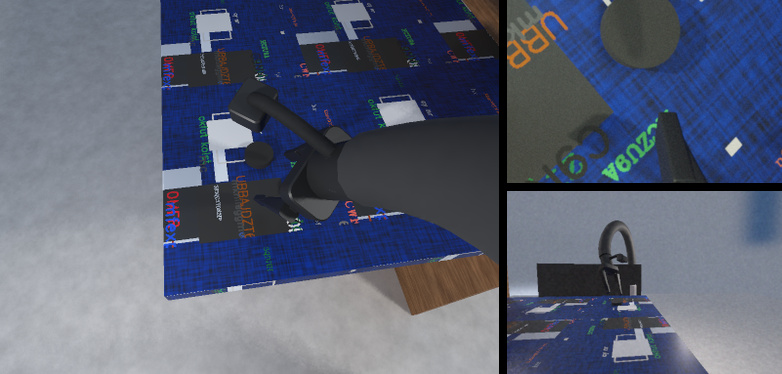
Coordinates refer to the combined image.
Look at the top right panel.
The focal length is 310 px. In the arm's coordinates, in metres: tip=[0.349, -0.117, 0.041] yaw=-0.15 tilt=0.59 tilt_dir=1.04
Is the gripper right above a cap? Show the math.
Cap: pixel (640, 29)
Going straight down, the gripper lands at: (570, 114)
Offset right in the picture ≈ 0.035 m
Offset up in the picture ≈ 0.049 m
Picture right, in the arm's axes = (cos(yaw), sin(yaw)) = (cos(-0.15), sin(-0.15)) = (0.989, -0.149)
Picture up, in the arm's axes = (-sin(yaw), cos(yaw)) = (0.149, 0.989)
Move = offset right × picture right + offset up × picture up = 0.035 × (0.989, -0.149) + 0.049 × (0.149, 0.989) = (0.042, 0.043) m
New position = tip + move = (0.349, -0.117) + (0.042, 0.043) = (0.391, -0.074) m
Distance to move = √(0.042² + 0.043²) = 0.060 m
Lined up (within 0.02 m)? 0.060 ≥ 0.02, so no
